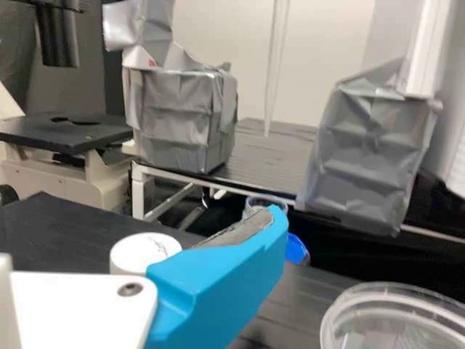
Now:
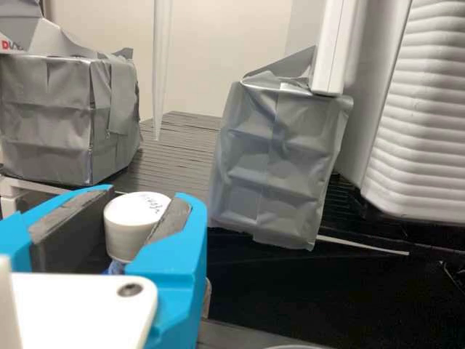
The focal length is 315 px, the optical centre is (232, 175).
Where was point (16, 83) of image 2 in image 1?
[155, 92]
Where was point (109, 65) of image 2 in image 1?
[222, 77]
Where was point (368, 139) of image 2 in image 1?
[453, 138]
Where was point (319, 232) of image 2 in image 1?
[404, 220]
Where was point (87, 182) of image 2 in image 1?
[202, 170]
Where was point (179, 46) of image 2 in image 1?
[257, 58]
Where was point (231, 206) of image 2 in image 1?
[324, 192]
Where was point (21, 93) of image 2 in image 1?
[158, 100]
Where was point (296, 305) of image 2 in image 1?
hidden
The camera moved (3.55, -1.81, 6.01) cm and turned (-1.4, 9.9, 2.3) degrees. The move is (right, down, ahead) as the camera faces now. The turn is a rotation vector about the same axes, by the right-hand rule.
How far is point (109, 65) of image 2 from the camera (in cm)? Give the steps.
In image 1: (222, 77)
Lens distortion: small
With the camera's turn undone = (222, 77) rotated by (1.4, -9.9, -2.3) degrees = (162, 68)
Disparity in x = 162 - 109 = 53 px
Pixels from centre = 162 - 232 = -70 px
Depth = (focal length * move right - pixels from centre * move ahead) / disparity = (315 * 3.55 - (-70) * 6.01) / 53 = (1118.25 - (-420.7)) / 53 = 1538.95 / 53 = 29.0 cm
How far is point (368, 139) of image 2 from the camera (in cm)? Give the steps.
In image 1: (453, 138)
Lens distortion: small
With the camera's turn undone = (453, 138) rotated by (1.4, -9.9, -2.3) degrees = (379, 127)
Disparity in y = 127 - 139 = -12 px
Pixels from centre = 127 - 175 = -48 px
Depth = (focal length * move down - pixels from centre * move ahead) / disparity = (315 * (-1.81) - (-48) * 6.01) / (-12) = (-570.15 - (-288.48)) / (-12) = -281.67 / (-12) = 23.5 cm
